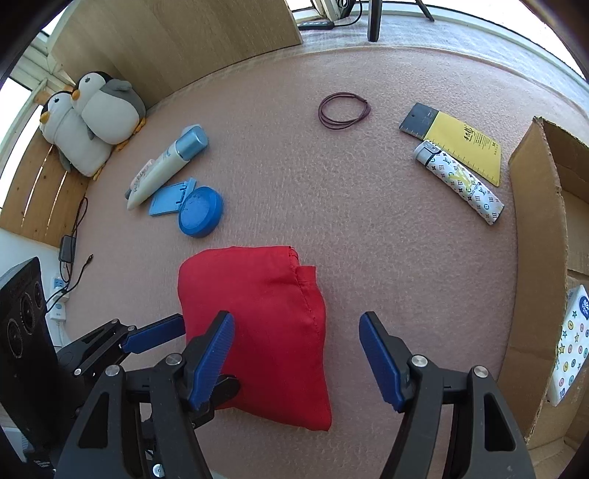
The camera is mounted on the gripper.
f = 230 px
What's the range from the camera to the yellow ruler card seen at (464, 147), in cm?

13.2 cm

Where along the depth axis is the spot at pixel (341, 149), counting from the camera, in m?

0.170 m

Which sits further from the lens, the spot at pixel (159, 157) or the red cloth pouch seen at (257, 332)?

the spot at pixel (159, 157)

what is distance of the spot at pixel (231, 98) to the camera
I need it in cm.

24.3 cm

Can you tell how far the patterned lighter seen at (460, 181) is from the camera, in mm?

123 mm

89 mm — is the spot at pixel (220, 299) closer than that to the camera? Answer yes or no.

no

